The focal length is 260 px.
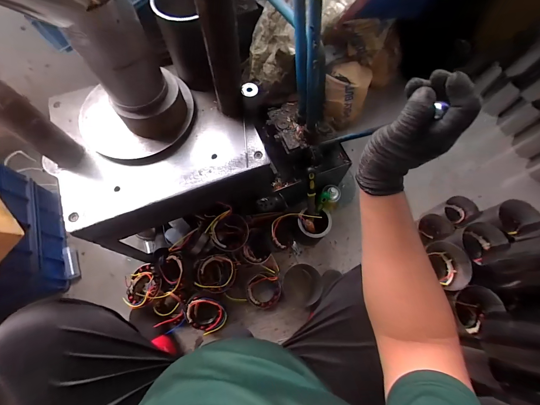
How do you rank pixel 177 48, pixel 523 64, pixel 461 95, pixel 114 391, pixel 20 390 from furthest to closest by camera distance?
1. pixel 523 64
2. pixel 177 48
3. pixel 114 391
4. pixel 20 390
5. pixel 461 95

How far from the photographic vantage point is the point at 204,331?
0.824 m

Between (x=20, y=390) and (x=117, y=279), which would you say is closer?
(x=20, y=390)

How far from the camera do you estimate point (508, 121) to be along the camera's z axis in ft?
3.967

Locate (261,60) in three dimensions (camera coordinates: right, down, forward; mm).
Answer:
(-25, -411, 758)

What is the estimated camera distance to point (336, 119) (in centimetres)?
116.7

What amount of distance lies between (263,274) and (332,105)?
2.474ft

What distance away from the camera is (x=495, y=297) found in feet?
2.116

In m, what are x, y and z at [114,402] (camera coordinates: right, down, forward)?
(-0.279, 0.359, 0.468)

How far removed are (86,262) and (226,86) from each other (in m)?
0.818

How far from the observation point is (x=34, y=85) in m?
0.956

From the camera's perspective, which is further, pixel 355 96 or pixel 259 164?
pixel 355 96

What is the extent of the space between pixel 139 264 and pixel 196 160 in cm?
55.5

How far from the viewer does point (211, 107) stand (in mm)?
660

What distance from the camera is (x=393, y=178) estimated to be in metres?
0.339

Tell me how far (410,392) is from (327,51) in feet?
3.771

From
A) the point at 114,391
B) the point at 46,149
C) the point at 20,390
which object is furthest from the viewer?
the point at 46,149

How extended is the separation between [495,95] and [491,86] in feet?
0.165

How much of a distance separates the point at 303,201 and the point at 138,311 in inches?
25.92

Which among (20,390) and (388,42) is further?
(388,42)

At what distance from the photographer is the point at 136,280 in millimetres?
852

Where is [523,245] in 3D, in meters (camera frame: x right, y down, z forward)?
(0.598, 0.103, 0.617)

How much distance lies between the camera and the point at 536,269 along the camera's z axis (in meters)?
0.536
